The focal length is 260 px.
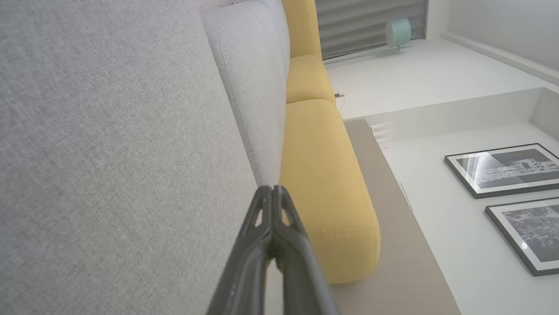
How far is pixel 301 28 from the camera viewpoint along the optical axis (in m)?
2.72

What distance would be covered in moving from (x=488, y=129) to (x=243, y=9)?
2.08m

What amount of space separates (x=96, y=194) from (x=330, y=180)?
2.880 feet

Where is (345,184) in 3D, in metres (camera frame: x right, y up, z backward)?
(0.240, -0.101, -0.939)

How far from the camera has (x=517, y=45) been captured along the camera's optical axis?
2292 millimetres

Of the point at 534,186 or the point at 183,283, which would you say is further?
the point at 534,186

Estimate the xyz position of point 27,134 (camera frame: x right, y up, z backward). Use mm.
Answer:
(-122, 11, -115)

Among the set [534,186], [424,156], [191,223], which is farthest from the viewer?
[424,156]

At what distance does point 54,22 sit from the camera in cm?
13.7

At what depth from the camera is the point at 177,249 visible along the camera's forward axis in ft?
0.69

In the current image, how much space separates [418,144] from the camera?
204.3 centimetres

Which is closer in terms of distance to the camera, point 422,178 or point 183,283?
point 183,283

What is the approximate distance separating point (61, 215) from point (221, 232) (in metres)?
0.18

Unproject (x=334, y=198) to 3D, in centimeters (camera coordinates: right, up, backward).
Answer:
(19.1, -14.3, -88.6)

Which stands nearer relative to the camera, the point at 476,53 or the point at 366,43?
the point at 476,53

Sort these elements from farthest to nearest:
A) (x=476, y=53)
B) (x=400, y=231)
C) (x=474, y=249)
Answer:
(x=476, y=53)
(x=474, y=249)
(x=400, y=231)

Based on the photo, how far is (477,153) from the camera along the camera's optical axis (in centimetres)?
175.7

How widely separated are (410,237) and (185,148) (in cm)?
108.7

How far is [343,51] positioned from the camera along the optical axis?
145.12 inches

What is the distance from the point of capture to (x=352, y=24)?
3.51 m

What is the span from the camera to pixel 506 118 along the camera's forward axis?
1.97 meters

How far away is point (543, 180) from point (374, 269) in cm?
127.3

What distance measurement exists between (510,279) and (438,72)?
1978 millimetres
